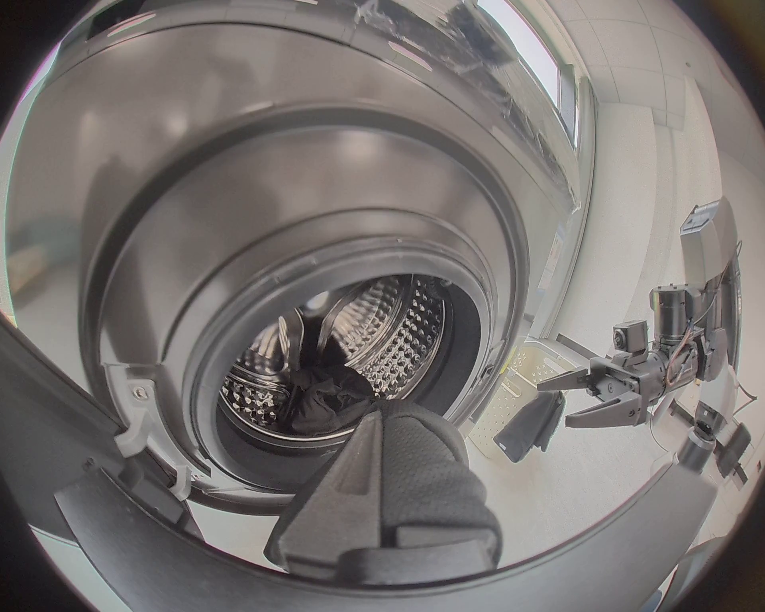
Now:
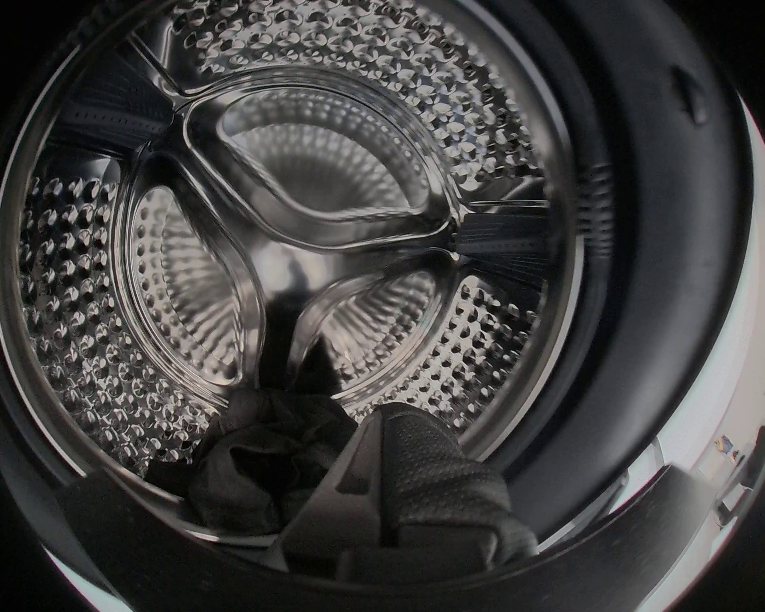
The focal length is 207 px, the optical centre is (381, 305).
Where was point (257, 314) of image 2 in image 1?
[299, 325]
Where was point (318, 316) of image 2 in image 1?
[332, 317]
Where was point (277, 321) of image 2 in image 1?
[310, 325]
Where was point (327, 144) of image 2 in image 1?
hidden
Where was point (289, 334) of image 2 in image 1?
[318, 332]
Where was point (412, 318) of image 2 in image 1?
[386, 305]
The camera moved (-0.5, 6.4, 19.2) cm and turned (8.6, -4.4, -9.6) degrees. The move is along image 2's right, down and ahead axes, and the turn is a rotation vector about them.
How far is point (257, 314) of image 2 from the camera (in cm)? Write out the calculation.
Match in image 1: (299, 325)
Lens distortion: too large to triangulate
Estimated depth ≈ 21.1 cm
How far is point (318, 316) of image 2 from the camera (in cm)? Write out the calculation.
Match in image 1: (332, 317)
Lens distortion: small
With the camera's turn undone = (332, 317) rotated by (-8.6, 4.4, 9.6) degrees = (344, 341)
Parallax in x = 344 - 318 = 26 px
Pixels from centre = 344 - 381 = -37 px
Depth = (focal length · move right - pixels from centre · move ahead) / parallax = (207 · (-0.5) - (-37) · 19.2) / 26 = (-103.5 - (-710.4)) / 26 = 606.9 / 26 = 23.3 cm
